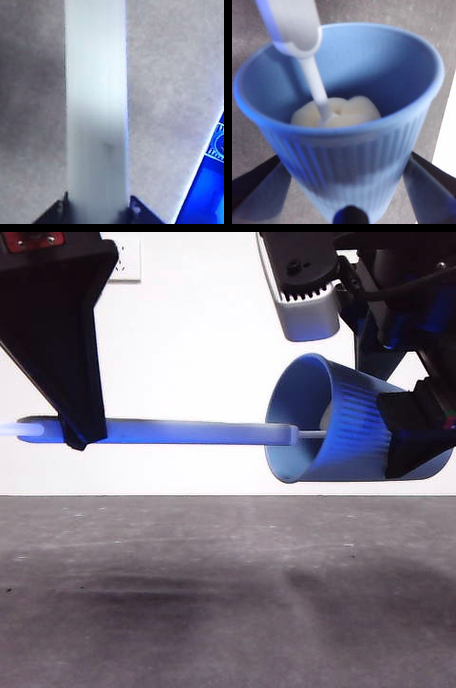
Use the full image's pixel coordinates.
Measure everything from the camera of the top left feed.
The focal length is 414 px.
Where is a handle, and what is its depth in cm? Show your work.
Pixel: (96, 89)
Edges: (66, 127), (127, 125)
Size in pixels = sqrt((127 - 66)^2 + (127 - 125)^2) = 61 px
Actual size: about 1.7 cm
Distance from the camera = focal length * actual size / size in pixels = 414 * 1.7 / 61 = 11.5 cm
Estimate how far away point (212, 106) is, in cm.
24.0
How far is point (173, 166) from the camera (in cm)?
24.2
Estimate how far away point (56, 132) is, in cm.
24.6
